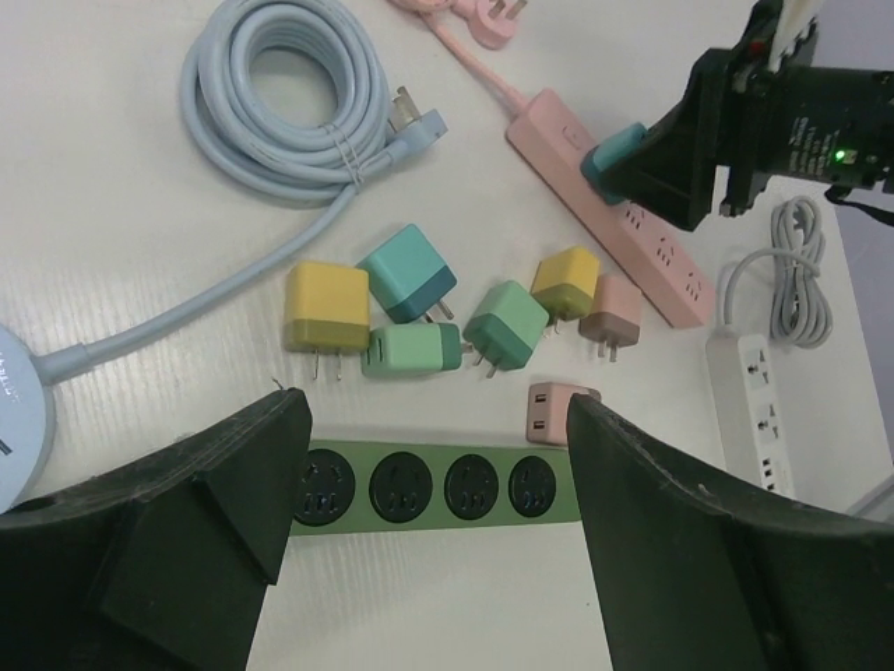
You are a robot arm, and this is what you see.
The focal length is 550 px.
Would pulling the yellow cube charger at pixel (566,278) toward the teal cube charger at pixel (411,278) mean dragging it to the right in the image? no
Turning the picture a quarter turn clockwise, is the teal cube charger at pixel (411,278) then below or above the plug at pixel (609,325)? above
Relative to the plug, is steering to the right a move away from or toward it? toward
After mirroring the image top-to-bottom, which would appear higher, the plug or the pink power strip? the plug
